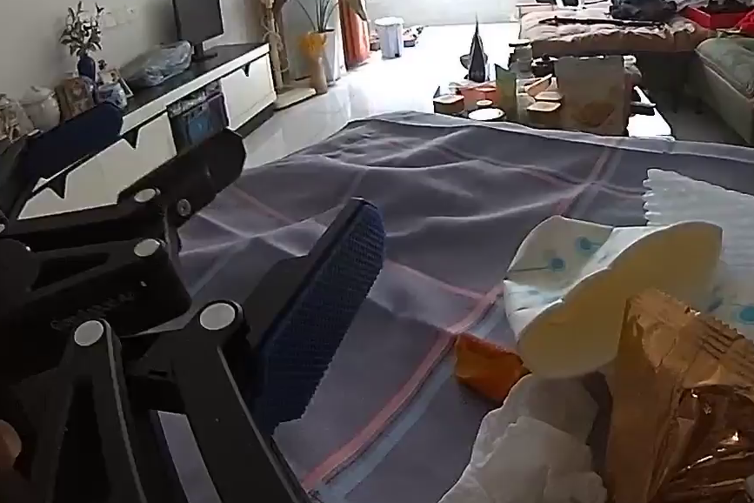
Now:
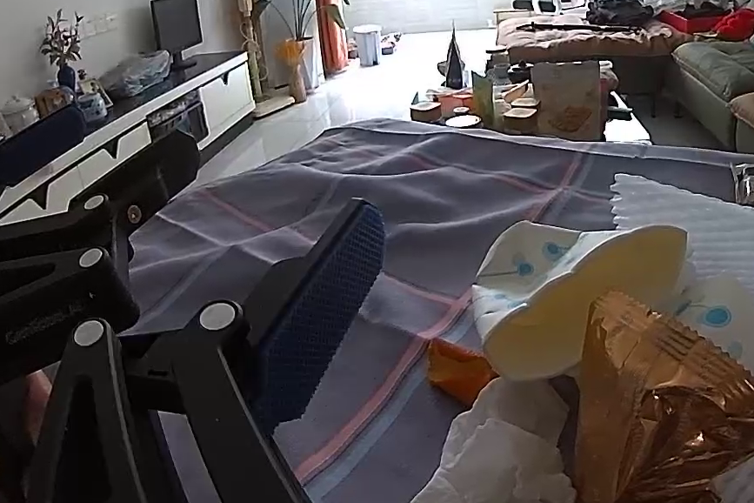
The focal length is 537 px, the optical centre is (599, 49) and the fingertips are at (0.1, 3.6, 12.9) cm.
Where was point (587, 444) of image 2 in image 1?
[619, 443]
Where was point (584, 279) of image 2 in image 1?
[620, 276]
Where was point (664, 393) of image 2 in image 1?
[702, 391]
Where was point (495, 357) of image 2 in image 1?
[527, 353]
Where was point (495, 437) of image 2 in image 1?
[527, 435]
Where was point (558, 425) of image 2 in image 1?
[587, 424]
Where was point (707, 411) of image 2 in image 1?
[744, 409]
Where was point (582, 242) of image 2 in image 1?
[615, 237]
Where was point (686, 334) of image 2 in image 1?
[725, 332]
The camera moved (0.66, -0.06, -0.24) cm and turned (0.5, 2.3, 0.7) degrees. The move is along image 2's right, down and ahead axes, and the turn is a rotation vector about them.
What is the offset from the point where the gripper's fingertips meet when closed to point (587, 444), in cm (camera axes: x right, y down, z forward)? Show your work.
Same point in image 1: (619, 443)
Lens distortion: too large to triangulate
Depth ≈ 13.7 cm
Right of the camera ≈ -0.4 cm
Down from the camera ≈ 12.6 cm
Offset = (right, down, depth) - fingertips = (-0.4, 12.6, 13.7) - (0.1, 3.6, 12.9) = (-0.5, 9.0, 0.8) cm
Between the fingers? no
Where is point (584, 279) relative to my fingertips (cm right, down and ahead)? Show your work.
Same point in image 1: (620, 276)
Lens distortion: too large to triangulate
Depth ≈ 17.9 cm
Right of the camera ≈ -0.5 cm
Down from the camera ≈ 8.2 cm
Offset = (right, down, depth) - fingertips = (-0.5, 8.2, 17.9) - (0.1, 3.6, 12.9) = (-0.6, 4.6, 5.0) cm
Between the fingers? no
